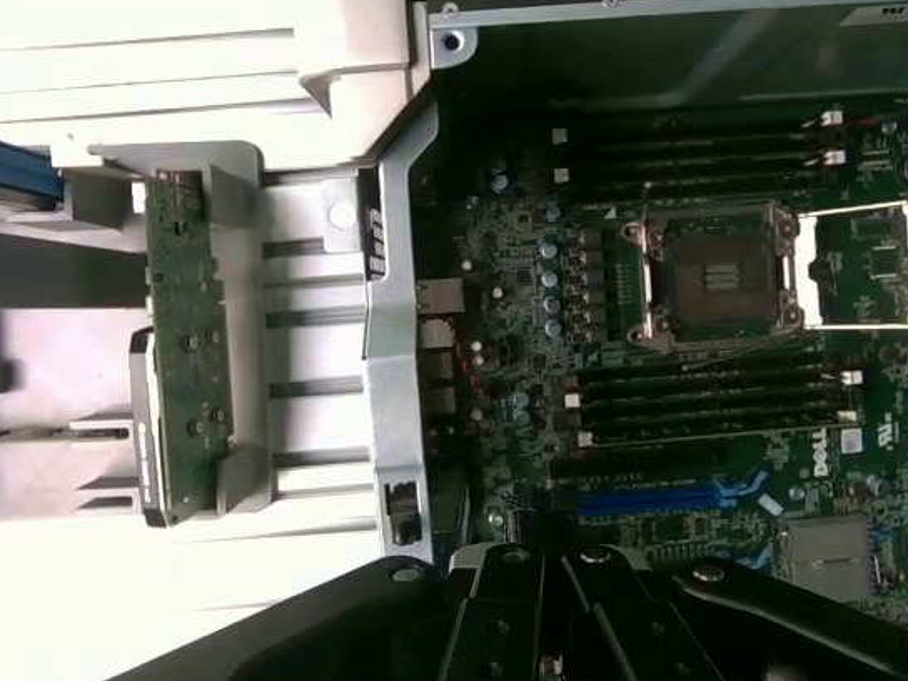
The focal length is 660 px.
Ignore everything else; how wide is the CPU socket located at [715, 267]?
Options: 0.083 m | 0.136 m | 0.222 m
0.083 m
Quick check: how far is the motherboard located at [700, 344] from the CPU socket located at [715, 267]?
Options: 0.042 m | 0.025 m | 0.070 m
0.042 m
